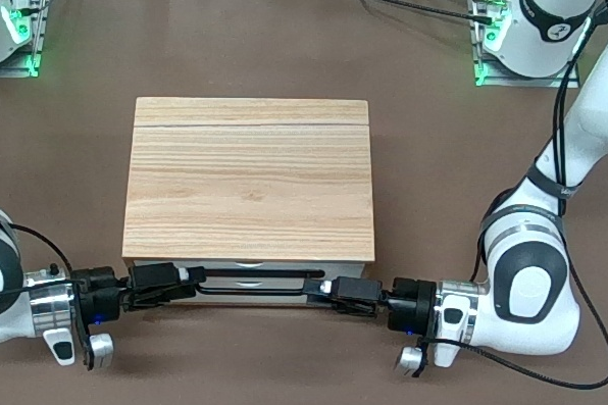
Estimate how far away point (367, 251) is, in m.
0.913
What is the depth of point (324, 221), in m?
0.928
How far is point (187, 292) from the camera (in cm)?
97.1
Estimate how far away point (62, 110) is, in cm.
123.7
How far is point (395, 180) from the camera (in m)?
1.192
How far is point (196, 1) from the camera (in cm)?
130.9
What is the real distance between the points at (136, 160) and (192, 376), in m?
0.353
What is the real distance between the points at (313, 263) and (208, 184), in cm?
18.8
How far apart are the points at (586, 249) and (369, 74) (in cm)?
50.3
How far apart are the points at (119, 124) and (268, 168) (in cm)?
40.5
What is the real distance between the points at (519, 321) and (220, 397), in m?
0.466
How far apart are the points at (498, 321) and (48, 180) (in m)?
0.797
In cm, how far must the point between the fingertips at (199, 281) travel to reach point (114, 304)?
13.2
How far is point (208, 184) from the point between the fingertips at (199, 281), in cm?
13.9
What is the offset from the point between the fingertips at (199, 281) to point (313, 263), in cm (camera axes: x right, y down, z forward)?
16.1, -2.4, -1.5
